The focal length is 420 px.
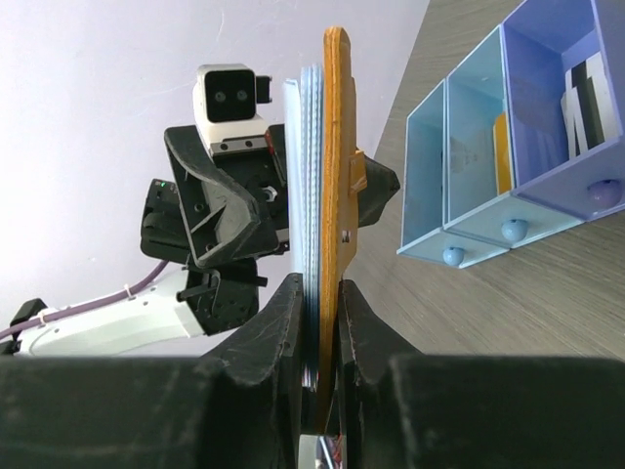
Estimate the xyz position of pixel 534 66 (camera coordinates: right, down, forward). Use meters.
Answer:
(0.183, -0.138, 0.338)

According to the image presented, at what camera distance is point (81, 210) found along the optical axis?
2.374 feet

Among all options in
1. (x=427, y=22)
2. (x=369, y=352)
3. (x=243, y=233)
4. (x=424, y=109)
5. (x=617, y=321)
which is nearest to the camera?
(x=369, y=352)

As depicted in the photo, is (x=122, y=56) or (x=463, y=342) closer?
(x=463, y=342)

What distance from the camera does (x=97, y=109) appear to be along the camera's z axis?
26.75 inches

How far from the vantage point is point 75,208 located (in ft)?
2.36

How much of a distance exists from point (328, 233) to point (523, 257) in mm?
311

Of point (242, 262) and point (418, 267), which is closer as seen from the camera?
point (242, 262)

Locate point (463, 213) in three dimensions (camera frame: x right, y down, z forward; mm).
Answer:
(131, -18, 360)

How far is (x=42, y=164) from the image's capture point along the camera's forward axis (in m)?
0.69

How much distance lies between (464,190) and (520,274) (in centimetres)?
8.8

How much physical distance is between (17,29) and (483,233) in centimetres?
70.0

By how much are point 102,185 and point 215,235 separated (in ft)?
1.73

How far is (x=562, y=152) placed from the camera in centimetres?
31.7

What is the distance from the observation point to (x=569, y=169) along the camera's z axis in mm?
248

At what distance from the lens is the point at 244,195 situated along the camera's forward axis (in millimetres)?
235

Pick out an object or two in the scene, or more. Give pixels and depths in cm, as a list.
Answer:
- pale blue-white credit cards (308, 177): 10.7 cm
- orange cover (336, 147): 10.1 cm

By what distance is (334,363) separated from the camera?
0.11 m
